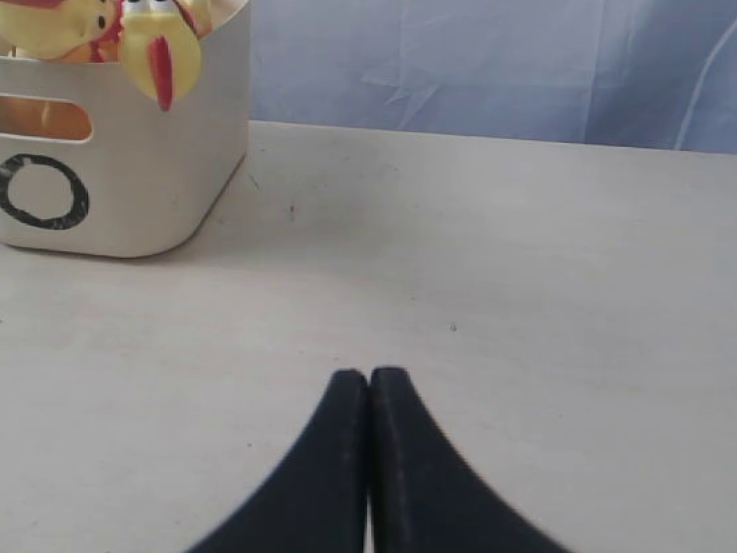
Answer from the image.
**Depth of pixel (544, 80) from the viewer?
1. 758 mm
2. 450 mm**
1

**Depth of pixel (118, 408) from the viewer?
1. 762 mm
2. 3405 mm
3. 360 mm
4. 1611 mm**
3

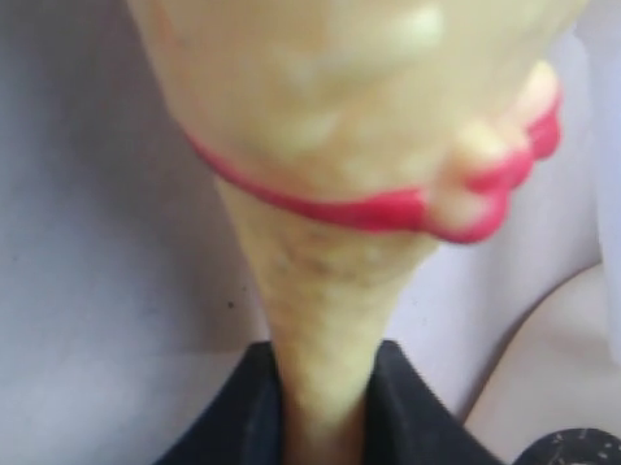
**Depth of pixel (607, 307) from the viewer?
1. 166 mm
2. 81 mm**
1

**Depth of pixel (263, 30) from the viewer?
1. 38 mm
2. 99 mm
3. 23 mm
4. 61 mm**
4

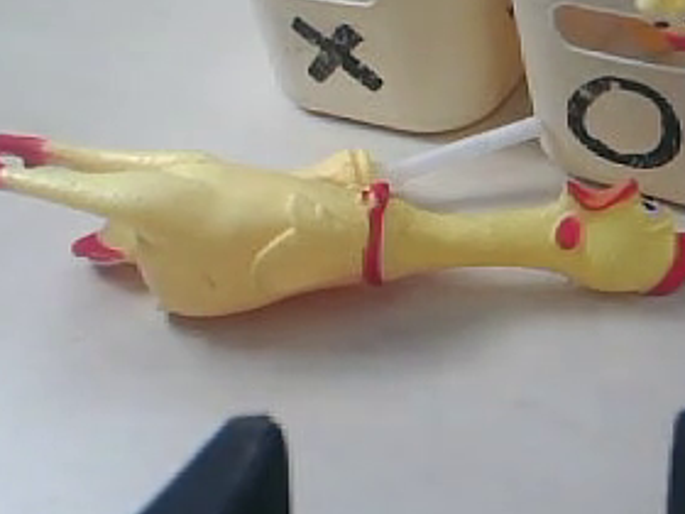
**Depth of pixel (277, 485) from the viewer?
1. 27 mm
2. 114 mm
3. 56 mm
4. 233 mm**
2

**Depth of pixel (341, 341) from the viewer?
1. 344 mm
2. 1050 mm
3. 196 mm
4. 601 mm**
4

